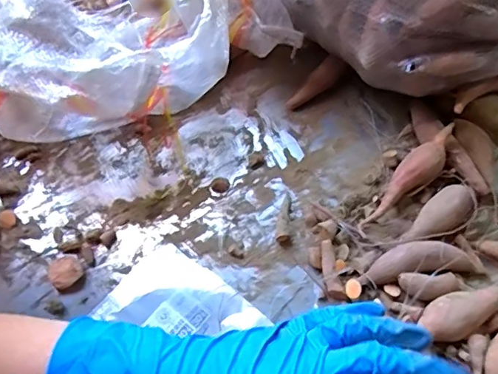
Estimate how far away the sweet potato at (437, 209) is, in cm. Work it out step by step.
Endpoints: (402, 241), (468, 186)
True size ~ 8.7 cm
Apparent size = sqrt((468 - 402)**2 + (241 - 186)**2) = 86 px
Focal length ~ 500 px
Depth = focal length * true size / apparent size = 500 * 8.7 / 86 = 50.6 cm
